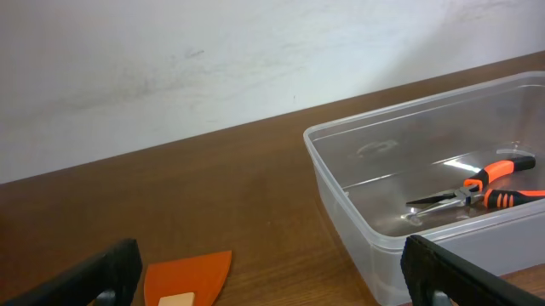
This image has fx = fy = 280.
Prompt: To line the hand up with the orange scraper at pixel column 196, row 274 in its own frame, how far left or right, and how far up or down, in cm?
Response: left: 8.1, then down: 17.1

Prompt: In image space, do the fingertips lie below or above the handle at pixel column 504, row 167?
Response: below

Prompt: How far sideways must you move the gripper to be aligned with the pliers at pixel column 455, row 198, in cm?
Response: right: 20.8

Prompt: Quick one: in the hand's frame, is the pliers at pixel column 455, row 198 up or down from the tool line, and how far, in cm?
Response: down: 11.2

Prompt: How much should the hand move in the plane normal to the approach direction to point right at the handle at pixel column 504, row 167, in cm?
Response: right: 27.6, then down: 8.6

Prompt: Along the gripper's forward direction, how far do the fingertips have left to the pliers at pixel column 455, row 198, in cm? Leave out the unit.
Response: 18.9

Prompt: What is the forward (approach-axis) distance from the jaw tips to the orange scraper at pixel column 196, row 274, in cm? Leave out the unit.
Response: 13.4

